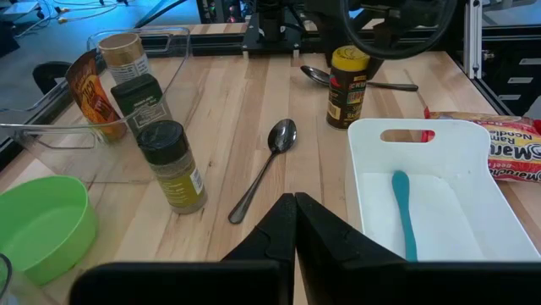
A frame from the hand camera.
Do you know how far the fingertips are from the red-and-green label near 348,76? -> 28.2 centimeters.
